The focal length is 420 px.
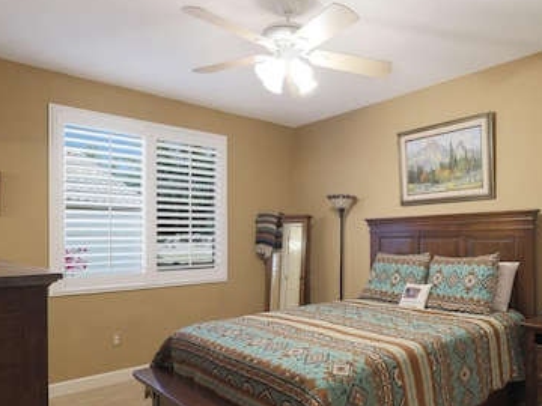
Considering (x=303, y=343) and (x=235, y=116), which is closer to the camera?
(x=303, y=343)

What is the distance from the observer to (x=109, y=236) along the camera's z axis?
13.3 feet

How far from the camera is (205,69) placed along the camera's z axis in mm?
2753

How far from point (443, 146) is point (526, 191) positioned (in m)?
0.85

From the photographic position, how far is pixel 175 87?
4.17 metres

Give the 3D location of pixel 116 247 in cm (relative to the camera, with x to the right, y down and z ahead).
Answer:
(-135, 42, 409)

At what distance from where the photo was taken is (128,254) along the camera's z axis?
414 cm

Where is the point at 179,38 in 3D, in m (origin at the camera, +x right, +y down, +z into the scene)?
(-0.59, -1.12, 3.16)

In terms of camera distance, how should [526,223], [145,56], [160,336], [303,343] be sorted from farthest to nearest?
[160,336] > [145,56] > [526,223] > [303,343]

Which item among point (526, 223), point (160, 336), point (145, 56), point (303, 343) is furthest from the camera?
point (160, 336)

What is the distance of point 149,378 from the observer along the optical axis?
8.56ft

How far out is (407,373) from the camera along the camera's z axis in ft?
6.22

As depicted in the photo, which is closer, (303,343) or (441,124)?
(303,343)

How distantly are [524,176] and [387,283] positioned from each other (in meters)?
1.39

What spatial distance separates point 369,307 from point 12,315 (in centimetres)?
245

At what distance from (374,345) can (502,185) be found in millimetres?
1956

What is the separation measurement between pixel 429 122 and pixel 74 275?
3403mm

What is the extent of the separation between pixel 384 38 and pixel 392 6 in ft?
1.26

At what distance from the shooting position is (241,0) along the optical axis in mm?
2626

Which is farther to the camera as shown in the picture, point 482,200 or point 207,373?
point 482,200

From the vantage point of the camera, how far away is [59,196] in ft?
12.7

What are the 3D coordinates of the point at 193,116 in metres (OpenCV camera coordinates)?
(-0.75, -0.87, 4.60)

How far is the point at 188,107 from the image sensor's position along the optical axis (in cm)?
458
